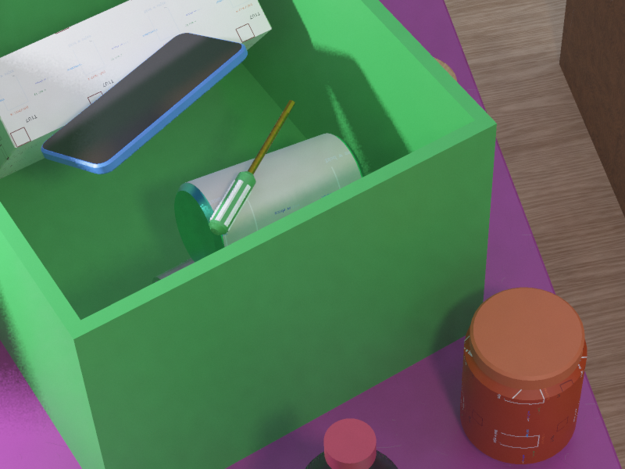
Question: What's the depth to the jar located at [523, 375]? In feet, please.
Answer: about 3.6 ft

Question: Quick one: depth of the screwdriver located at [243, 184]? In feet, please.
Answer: about 3.8 ft

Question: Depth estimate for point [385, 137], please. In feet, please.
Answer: about 4.0 ft

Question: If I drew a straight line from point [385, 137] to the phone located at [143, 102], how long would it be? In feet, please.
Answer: about 0.6 ft

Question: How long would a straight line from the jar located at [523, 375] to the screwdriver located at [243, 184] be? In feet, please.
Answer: about 0.7 ft

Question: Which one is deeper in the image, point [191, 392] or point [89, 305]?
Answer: point [89, 305]

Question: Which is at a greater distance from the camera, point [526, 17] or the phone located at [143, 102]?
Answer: point [526, 17]

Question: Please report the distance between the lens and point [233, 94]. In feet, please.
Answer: about 4.6 ft

